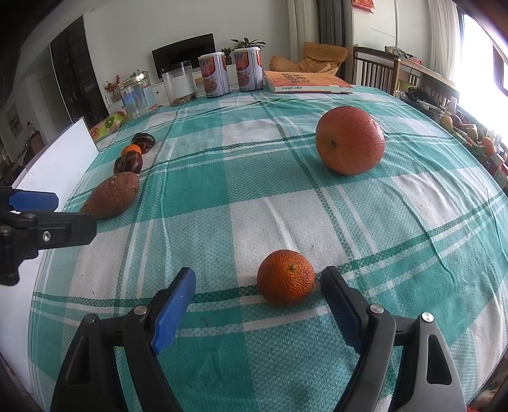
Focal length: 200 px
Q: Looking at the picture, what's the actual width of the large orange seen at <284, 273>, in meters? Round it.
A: Edge to edge, the large orange seen at <284, 273> spans 0.03 meters.
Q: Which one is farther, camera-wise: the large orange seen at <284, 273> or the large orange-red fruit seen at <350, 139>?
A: Of the two, the large orange seen at <284, 273> and the large orange-red fruit seen at <350, 139>, the farther is the large orange-red fruit.
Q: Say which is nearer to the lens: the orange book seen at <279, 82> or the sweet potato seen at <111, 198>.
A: Between the orange book seen at <279, 82> and the sweet potato seen at <111, 198>, the one closer to the camera is the sweet potato.
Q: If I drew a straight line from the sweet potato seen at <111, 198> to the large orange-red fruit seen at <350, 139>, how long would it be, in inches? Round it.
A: The sweet potato seen at <111, 198> and the large orange-red fruit seen at <350, 139> are 9 inches apart.
